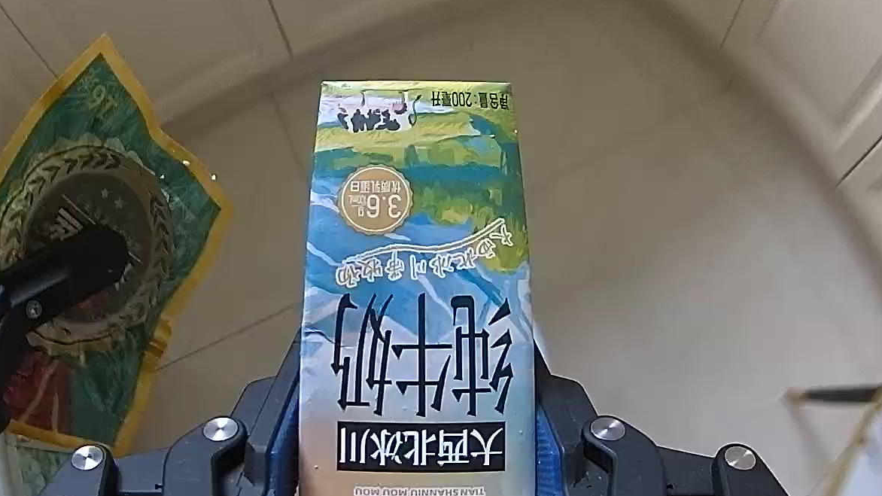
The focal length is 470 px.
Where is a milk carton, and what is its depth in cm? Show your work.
Location: (414, 330)
Endpoints: (300, 338), (535, 340)
Size in pixels = √((535 − 300)² + (340 − 338)²) = 235 px
True size ≈ 4.7 cm
Distance from the camera = focal length × true size / size in pixels = 470 × 4.7 / 235 = 9.4 cm
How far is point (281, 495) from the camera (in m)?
0.07
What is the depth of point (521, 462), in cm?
8.1
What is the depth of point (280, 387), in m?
0.09
